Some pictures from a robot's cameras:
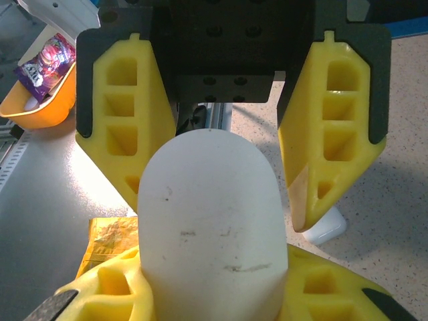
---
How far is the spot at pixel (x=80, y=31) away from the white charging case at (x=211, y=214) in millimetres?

365

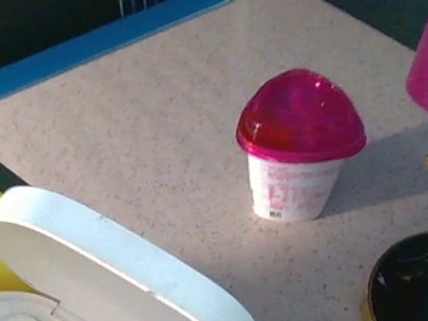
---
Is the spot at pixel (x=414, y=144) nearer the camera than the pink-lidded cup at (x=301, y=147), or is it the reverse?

pink-lidded cup at (x=301, y=147)

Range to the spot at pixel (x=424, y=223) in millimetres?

512

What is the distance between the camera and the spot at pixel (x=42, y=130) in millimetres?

602

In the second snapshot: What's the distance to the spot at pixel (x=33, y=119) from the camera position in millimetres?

617

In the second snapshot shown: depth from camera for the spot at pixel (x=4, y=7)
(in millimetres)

673

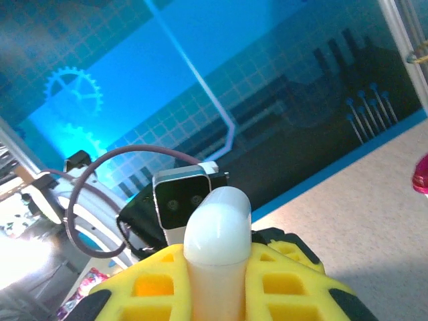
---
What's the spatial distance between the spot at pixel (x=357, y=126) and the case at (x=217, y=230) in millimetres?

802

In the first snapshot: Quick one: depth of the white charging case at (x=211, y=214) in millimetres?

69

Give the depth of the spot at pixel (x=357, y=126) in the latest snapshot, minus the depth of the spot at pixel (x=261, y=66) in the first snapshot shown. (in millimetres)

625

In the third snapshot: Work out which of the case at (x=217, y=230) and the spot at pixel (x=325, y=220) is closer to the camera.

case at (x=217, y=230)

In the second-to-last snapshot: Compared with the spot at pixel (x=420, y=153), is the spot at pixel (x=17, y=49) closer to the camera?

no

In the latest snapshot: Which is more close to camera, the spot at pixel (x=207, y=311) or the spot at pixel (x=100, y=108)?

spot at pixel (x=207, y=311)

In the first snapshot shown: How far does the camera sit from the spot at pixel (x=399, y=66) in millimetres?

494

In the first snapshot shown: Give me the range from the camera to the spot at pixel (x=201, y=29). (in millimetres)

108

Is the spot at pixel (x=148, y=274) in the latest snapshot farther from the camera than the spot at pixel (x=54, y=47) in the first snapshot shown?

no

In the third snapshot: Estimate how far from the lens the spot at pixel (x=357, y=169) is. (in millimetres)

667

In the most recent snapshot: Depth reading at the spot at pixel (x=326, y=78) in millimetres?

709

